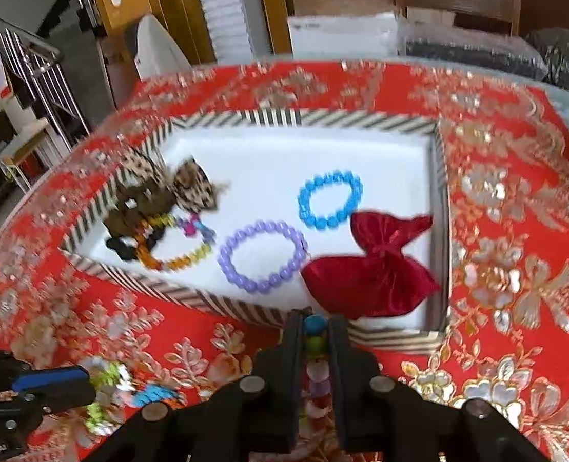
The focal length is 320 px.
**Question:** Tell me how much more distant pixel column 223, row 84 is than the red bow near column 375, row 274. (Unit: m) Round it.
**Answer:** 0.35 m

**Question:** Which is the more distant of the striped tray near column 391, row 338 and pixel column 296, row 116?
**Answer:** pixel column 296, row 116

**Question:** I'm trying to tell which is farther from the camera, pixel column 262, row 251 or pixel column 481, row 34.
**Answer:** pixel column 481, row 34

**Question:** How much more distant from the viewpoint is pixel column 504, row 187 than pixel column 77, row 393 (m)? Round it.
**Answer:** 0.10 m

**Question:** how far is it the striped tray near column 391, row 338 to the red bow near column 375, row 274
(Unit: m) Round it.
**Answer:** 0.04 m

